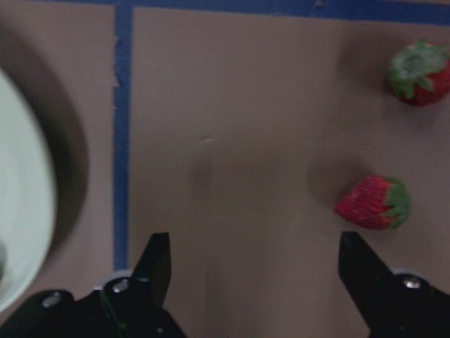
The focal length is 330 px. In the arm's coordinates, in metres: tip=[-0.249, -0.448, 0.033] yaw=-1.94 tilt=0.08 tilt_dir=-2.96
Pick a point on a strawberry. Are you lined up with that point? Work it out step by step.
Strawberry: at (377, 204)
Going straight down, the gripper lands at: (247, 209)
Offset right in the image ≈ 0.066 m
Offset up in the image ≈ 0.014 m
Image right, in the arm's axes = (cos(yaw), sin(yaw)) = (cos(-1.94), sin(-1.94)) = (-0.361, -0.933)
Image up, in the arm's axes = (-sin(yaw), cos(yaw)) = (0.933, -0.361)
Move = offset right * image right + offset up * image up = 0.066 * (-0.361, -0.933) + 0.014 * (0.933, -0.361) = (-0.011, -0.067) m
New position = tip + move = (-0.249, -0.448) + (-0.011, -0.067) = (-0.260, -0.515) m
Distance to move = sqrt((-0.011)^2 + (-0.067)^2) = 0.068 m
Lined up (within 0.02 m)? 0.068 >= 0.02, so no
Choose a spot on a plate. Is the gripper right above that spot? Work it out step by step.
Plate: at (27, 177)
Going straight down, the gripper lands at: (247, 209)
Offset right in the image ≈ -0.125 m
Offset up in the image ≈ 0.027 m
Image right, in the arm's axes = (cos(yaw), sin(yaw)) = (cos(-1.94), sin(-1.94)) = (-0.361, -0.933)
Image up, in the arm's axes = (-sin(yaw), cos(yaw)) = (0.933, -0.361)
Move = offset right * image right + offset up * image up = -0.125 * (-0.361, -0.933) + 0.027 * (0.933, -0.361) = (0.070, 0.107) m
New position = tip + move = (-0.249, -0.448) + (0.070, 0.107) = (-0.179, -0.341) m
Distance to move = sqrt(0.070^2 + 0.107^2) = 0.128 m
Lined up (within 0.02 m)? 0.128 >= 0.02, so no
